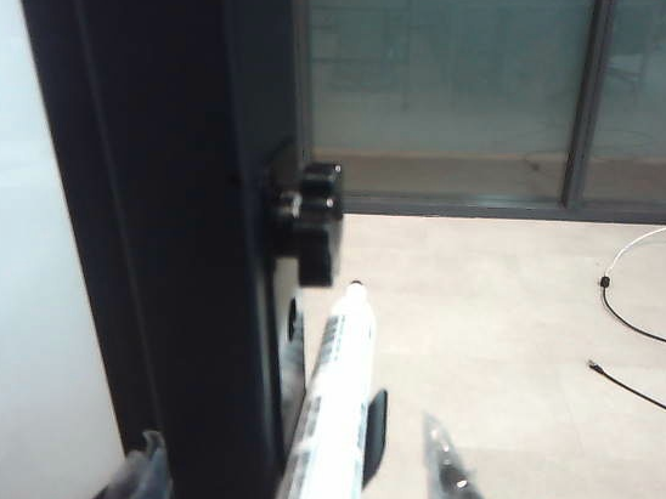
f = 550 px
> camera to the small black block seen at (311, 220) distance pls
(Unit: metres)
~0.090m
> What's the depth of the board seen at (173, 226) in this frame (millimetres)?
~81mm
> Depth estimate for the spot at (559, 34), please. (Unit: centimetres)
~180.2cm
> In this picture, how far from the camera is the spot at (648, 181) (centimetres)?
~200.3cm
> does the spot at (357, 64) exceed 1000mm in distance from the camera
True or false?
true
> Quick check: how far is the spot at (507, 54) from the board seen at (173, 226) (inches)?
~77.8in
